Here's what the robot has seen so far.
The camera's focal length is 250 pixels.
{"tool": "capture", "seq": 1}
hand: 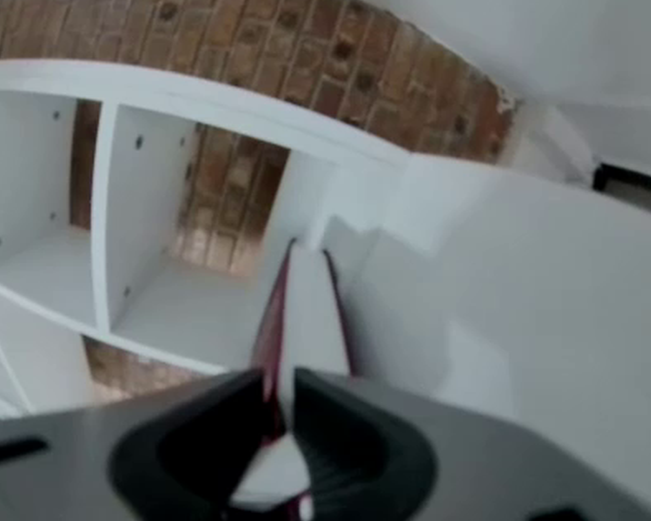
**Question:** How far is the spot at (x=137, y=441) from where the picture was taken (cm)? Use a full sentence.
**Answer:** From the viewpoint of this photo, the spot at (x=137, y=441) is 4.1cm away.

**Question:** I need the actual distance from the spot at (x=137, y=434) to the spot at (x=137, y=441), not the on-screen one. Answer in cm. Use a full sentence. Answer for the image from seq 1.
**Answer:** The direct distance between the spot at (x=137, y=434) and the spot at (x=137, y=441) works out to 0.3cm.

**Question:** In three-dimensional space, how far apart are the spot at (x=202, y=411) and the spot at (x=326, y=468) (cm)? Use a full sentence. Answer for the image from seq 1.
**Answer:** The direct distance between the spot at (x=202, y=411) and the spot at (x=326, y=468) works out to 5.8cm.

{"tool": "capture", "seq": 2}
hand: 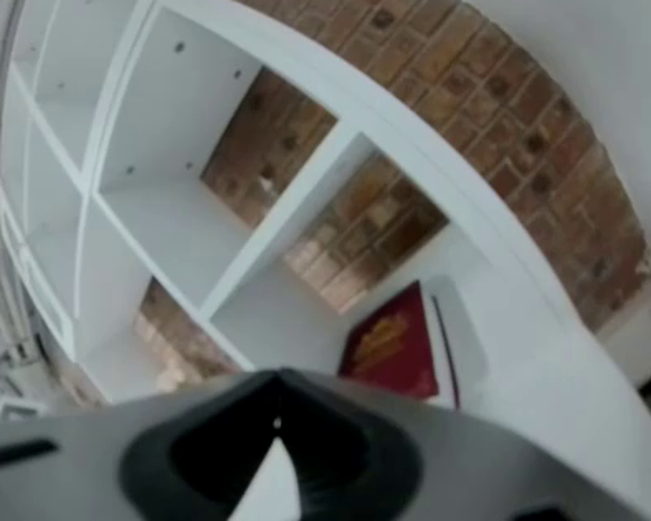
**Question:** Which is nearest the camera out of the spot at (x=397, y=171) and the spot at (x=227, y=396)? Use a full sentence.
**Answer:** In this photo, of the spot at (x=397, y=171) and the spot at (x=227, y=396), the one closer to the camera is the spot at (x=227, y=396).

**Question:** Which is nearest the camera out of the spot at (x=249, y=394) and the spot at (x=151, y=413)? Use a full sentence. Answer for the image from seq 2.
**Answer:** In the comparison between the spot at (x=249, y=394) and the spot at (x=151, y=413), the closer to the camera is the spot at (x=151, y=413).

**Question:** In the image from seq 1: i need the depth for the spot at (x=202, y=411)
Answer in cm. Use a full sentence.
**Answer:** Relative to the camera, the spot at (x=202, y=411) sits at a depth of 6.4cm.

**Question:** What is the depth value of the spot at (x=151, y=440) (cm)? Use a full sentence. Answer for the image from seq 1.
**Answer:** The distance between the lens and the spot at (x=151, y=440) is 4.3cm.

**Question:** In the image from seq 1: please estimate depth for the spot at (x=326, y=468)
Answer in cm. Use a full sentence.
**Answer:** The spot at (x=326, y=468) sits 8.5cm from the camera.

